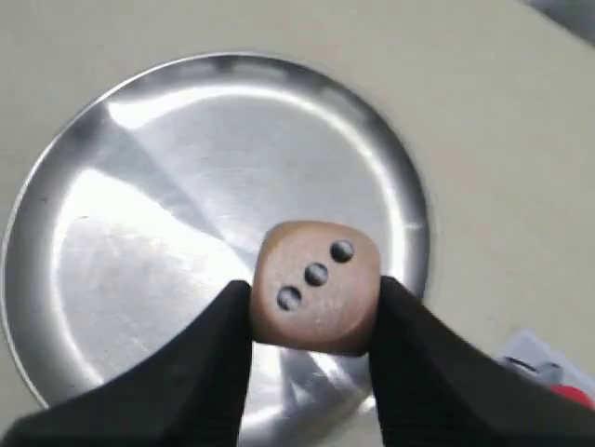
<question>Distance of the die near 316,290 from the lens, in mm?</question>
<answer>104</answer>
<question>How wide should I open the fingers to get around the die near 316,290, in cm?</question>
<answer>2.9</answer>
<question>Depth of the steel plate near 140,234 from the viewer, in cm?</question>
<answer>28.7</answer>
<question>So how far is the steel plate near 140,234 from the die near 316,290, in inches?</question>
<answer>8.2</answer>
